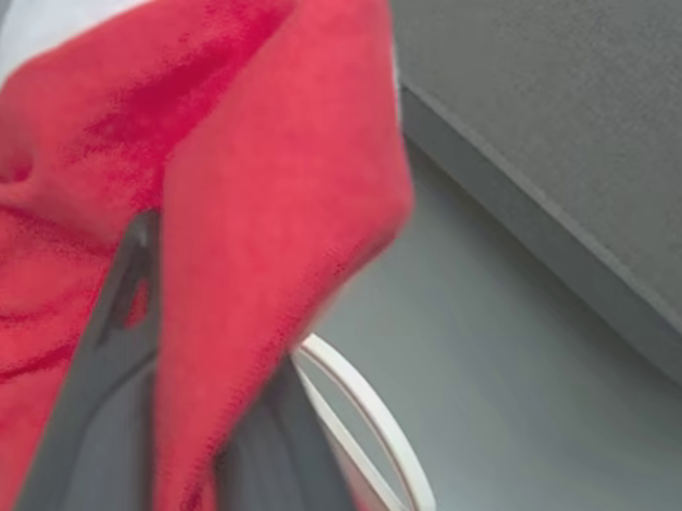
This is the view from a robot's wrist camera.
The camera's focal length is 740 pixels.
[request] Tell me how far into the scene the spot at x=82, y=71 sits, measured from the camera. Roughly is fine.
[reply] about 8 centimeters
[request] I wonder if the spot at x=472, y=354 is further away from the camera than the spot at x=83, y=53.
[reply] yes
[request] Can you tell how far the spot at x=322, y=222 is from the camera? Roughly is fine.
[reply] about 7 centimeters
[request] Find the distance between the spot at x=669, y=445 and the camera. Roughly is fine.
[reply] about 55 centimeters
